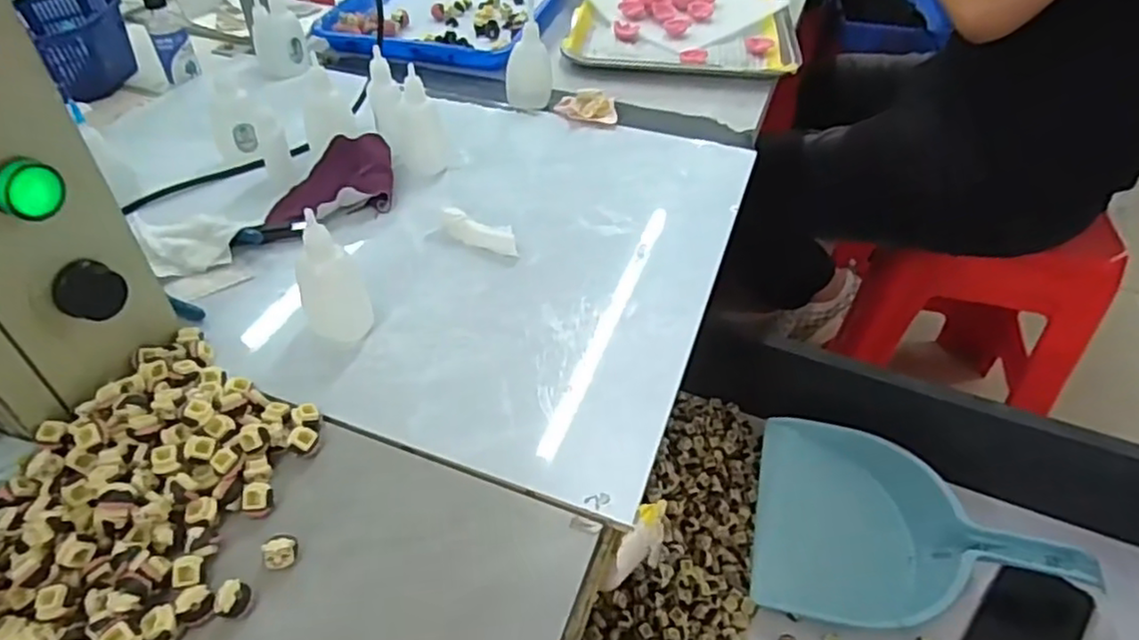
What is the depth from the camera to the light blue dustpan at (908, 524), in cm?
64.8
